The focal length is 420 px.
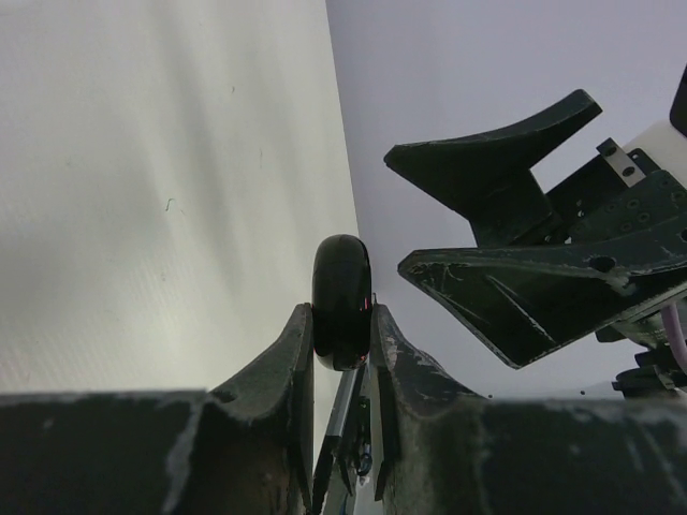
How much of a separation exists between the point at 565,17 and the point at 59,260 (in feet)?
2.39

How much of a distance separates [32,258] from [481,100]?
684mm

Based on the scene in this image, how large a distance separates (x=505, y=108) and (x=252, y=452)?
2.433ft

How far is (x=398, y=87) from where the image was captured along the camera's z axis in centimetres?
70.0

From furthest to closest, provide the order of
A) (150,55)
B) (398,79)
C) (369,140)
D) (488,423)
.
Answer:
(369,140) → (398,79) → (150,55) → (488,423)

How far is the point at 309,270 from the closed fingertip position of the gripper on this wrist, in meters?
0.30

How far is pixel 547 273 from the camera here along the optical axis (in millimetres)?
177

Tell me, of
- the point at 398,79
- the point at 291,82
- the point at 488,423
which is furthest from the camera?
the point at 398,79

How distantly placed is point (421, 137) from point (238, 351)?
21.92 inches

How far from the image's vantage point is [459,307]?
0.19m

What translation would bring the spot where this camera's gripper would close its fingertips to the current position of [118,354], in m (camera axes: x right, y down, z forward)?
(-0.096, 0.022, 0.027)

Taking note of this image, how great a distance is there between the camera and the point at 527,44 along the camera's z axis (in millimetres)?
641

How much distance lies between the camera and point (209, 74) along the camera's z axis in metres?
0.27

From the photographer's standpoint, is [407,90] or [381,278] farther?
[381,278]

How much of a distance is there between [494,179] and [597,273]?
10.7cm

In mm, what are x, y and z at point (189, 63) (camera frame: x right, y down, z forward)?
(-95, -114, 245)

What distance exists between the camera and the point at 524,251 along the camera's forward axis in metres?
0.17

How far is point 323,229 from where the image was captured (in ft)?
1.71

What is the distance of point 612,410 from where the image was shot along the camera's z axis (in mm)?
34

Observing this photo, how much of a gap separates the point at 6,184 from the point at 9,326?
0.151ft

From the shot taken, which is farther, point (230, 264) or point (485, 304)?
point (230, 264)

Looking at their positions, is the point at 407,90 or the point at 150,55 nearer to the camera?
the point at 150,55

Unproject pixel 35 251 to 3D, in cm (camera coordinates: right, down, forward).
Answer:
(-10.8, -0.2, 14.3)

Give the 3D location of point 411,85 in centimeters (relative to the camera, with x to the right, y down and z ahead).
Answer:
(10.2, -28.6, 69.5)

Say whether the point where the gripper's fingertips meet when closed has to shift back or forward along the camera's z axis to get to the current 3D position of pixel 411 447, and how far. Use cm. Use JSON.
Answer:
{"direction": "back", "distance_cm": 9.9}

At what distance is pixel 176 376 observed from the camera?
21.3cm

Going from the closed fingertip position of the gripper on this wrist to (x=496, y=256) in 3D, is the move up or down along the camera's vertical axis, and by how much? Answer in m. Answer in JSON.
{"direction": "up", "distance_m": 0.019}
